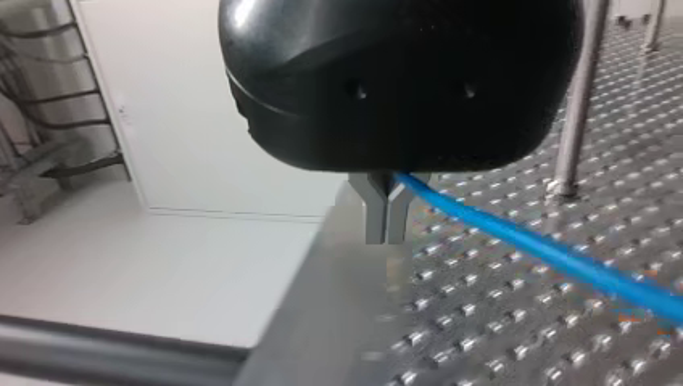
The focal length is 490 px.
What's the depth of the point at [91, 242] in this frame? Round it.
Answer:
1.6 meters
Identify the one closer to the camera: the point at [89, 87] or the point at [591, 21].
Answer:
the point at [591, 21]
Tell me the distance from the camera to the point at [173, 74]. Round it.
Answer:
1.4 meters
